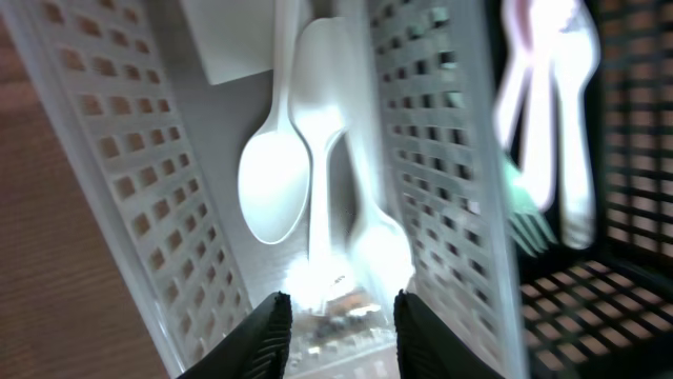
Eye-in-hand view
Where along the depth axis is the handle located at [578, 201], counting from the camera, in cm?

21.4 cm

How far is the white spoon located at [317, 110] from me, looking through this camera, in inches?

7.0 in

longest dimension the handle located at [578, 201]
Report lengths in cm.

10.0 cm

